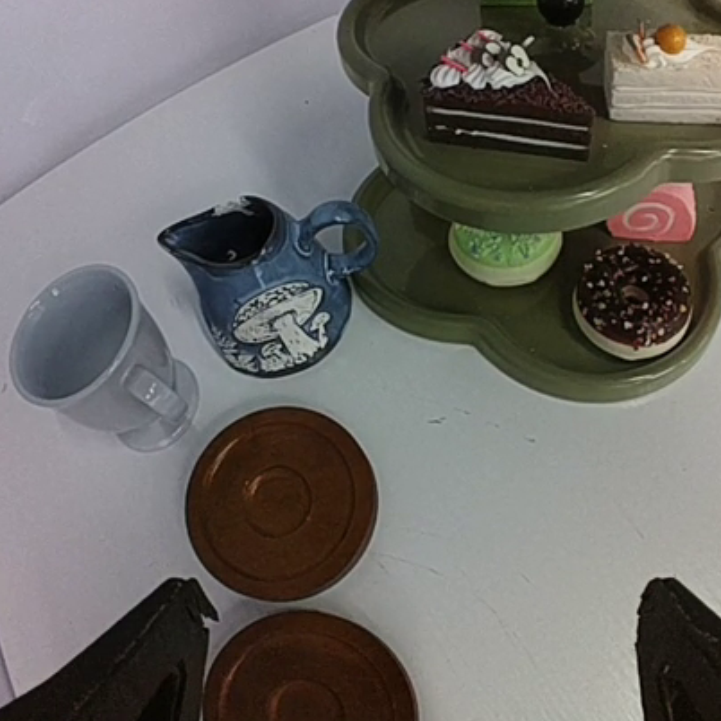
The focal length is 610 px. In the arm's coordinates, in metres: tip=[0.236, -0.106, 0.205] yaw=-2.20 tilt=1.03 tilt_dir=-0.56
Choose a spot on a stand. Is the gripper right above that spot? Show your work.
Stand: pixel (587, 192)
Spot straight below the gripper: (477, 645)
Gap right in the image: about 0.055 m
Gap up in the image: about 0.154 m
Image right, in the arm's axes = (cos(yaw), sin(yaw)) = (cos(-2.20), sin(-2.20)) = (-0.589, -0.808)
Image up, in the arm's axes = (-sin(yaw), cos(yaw)) = (0.808, -0.589)
Move = gap right * image right + gap up * image up = 0.055 * (-0.589, -0.808) + 0.154 * (0.808, -0.589) = (0.092, -0.135) m
New position = tip + move = (0.236, -0.106) + (0.092, -0.135) = (0.328, -0.241) m
Length of the move = sqrt(0.092^2 + (-0.135)^2) = 0.163 m
Lined up (within 0.02 m)? 0.163 >= 0.02, so no
